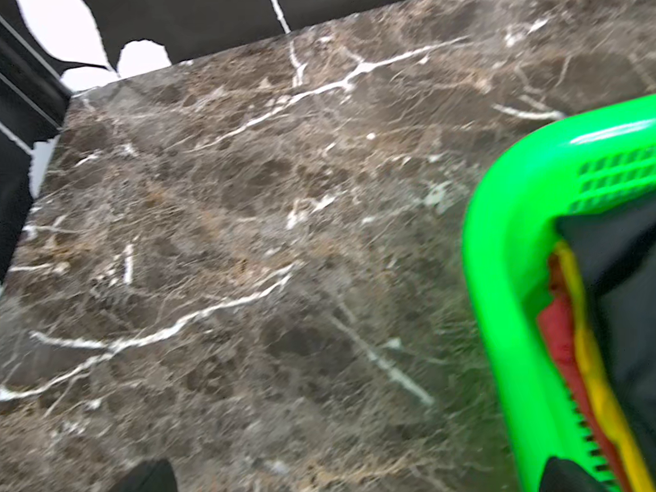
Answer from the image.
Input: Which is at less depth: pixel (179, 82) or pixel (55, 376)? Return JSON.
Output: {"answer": "pixel (55, 376)"}
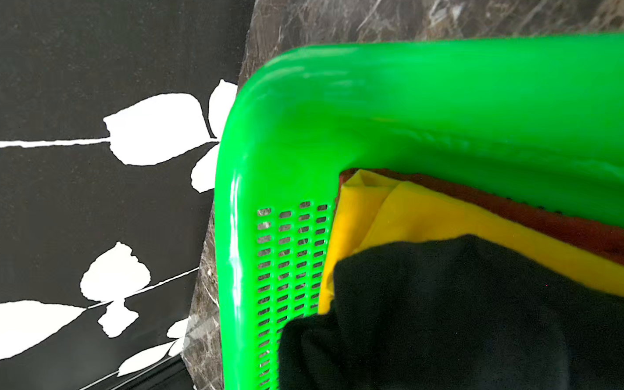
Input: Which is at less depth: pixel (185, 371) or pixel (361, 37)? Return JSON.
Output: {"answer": "pixel (361, 37)"}
